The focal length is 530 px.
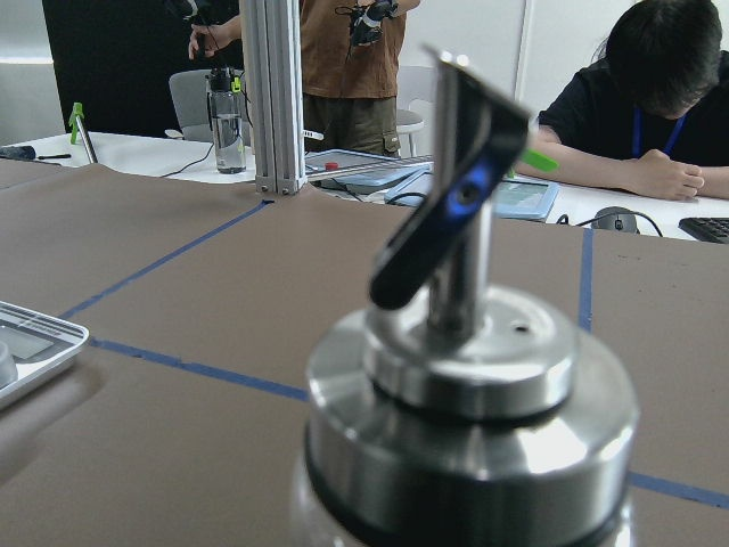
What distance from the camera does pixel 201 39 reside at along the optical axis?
5.244ft

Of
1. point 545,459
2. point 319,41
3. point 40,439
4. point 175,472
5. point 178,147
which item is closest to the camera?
point 545,459

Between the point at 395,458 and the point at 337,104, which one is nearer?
the point at 395,458

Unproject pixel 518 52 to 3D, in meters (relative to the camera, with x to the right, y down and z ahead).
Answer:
(0.665, -0.951, 2.288)

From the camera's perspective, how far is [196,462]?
284 mm

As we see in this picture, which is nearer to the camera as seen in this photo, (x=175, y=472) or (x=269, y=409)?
(x=175, y=472)

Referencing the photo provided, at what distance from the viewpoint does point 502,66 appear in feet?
7.65

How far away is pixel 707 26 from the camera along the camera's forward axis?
0.99 meters

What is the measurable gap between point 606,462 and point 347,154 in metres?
1.29

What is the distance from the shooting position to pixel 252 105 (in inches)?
26.91

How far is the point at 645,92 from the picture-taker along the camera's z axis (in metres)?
1.06

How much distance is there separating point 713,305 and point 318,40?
4.894 feet

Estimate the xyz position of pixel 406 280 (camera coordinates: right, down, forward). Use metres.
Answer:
(0.006, 0.001, 0.074)

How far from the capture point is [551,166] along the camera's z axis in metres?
1.11

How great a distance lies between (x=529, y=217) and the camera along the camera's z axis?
35.20 inches

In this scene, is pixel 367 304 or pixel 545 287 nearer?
pixel 367 304

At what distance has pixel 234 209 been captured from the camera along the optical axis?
0.68 metres

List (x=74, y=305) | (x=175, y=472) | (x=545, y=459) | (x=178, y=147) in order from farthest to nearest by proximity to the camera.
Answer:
(x=178, y=147), (x=74, y=305), (x=175, y=472), (x=545, y=459)

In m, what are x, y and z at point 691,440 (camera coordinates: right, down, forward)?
(0.187, 0.097, 0.301)

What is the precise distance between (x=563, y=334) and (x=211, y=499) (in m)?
0.24

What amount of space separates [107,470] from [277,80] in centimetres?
51.3

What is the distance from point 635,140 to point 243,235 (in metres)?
1.04

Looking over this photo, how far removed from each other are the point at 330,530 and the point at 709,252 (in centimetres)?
60.5
